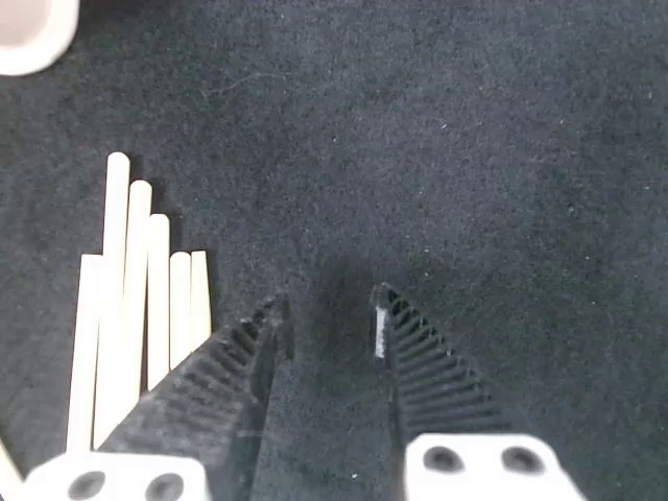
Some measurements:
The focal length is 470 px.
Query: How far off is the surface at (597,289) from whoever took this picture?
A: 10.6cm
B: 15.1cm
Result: B
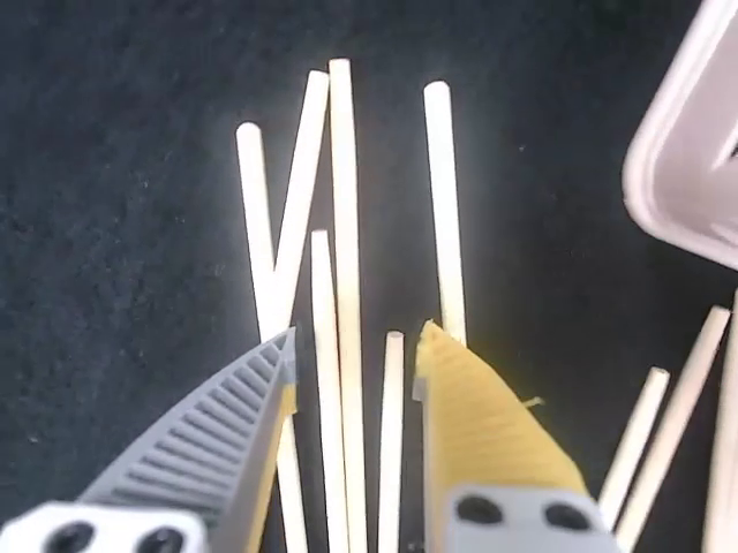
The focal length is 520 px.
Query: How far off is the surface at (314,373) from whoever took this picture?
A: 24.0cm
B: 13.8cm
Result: B
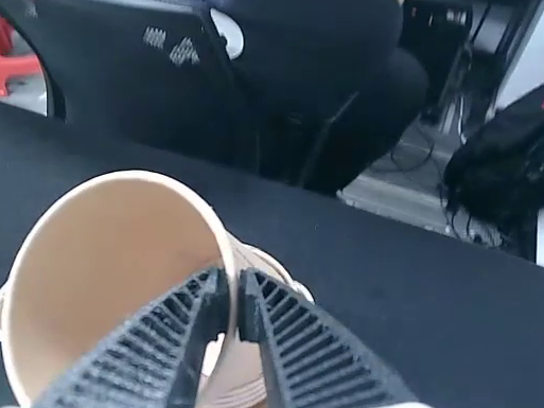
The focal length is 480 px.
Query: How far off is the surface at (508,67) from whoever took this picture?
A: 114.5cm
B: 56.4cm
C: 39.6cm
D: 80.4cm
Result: A
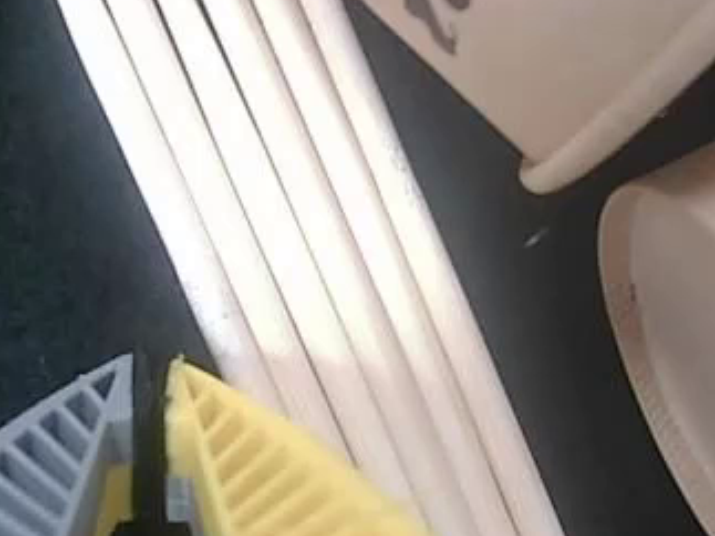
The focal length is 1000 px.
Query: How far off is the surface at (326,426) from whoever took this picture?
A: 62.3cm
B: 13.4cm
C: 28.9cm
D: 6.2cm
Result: B
